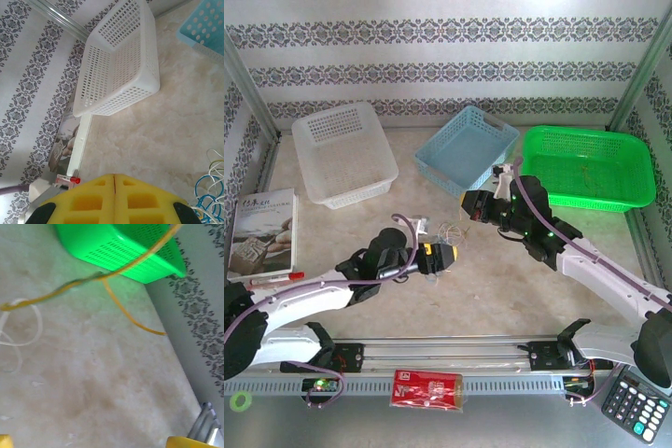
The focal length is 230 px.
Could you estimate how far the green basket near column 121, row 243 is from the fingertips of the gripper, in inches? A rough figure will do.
around 14 inches
